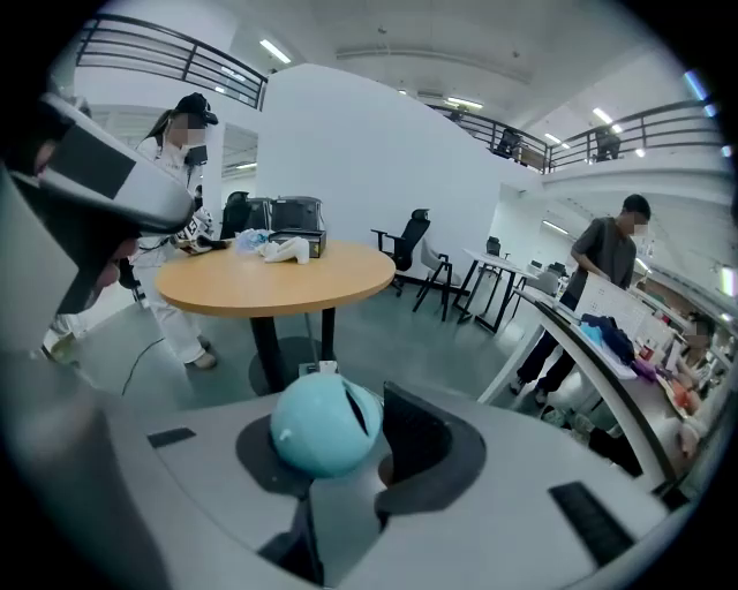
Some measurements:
The estimated depth of the spot at pixel [348, 284] from the camera is 0.45 m.
The depth of the spot at pixel [510, 319] is 2.02 m.
Seen from the camera, the spot at pixel [371, 379] lies at a depth of 1.03 m.
Comparing the spot at pixel [511, 234] and the spot at pixel [376, 282], the more distant object is the spot at pixel [511, 234].
Measured from the camera, the spot at pixel [382, 181] is 2.06 m away.
The range from the camera to the spot at pixel [522, 232] is 3.51 m.
The real-world distance between the spot at pixel [376, 282] and the spot at pixel [510, 319] is approximately 2.50 m.
The estimated distance from the spot at pixel [382, 181] to the spot at pixel [511, 234] is 3.83 m.
